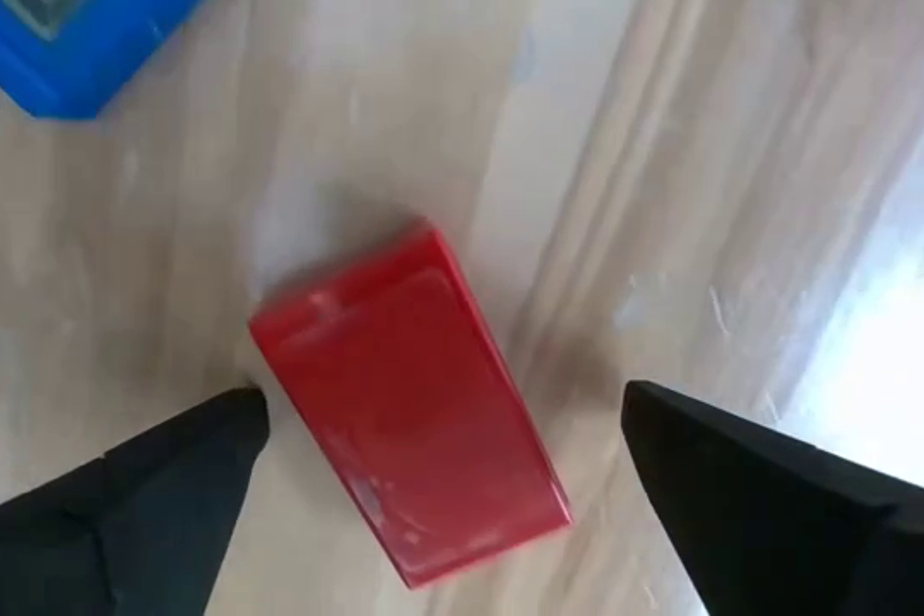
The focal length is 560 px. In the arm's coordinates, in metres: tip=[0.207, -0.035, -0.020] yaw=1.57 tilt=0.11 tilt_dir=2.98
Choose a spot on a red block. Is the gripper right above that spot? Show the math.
Red block: at (413, 411)
Going straight down, the gripper lands at: (452, 401)
Offset right in the image ≈ -0.009 m
Offset up in the image ≈ 0.007 m
Image right, in the arm's axes = (cos(yaw), sin(yaw)) = (cos(1.57), sin(1.57)) = (0.001, 1.000)
Image up, in the arm's axes = (-sin(yaw), cos(yaw)) = (-1.000, 0.001)
Move = offset right × image right + offset up × image up = -0.009 × (0.001, 1.000) + 0.007 × (-1.000, 0.001) = (-0.007, -0.009) m
Target = tip + move = (0.207, -0.035) + (-0.007, -0.009) = (0.200, -0.044) m
Length of the move = √((-0.007)² + (-0.009)²) = 0.011 m
Lined up (within 0.02 m)? 0.011 < 0.02, so yes
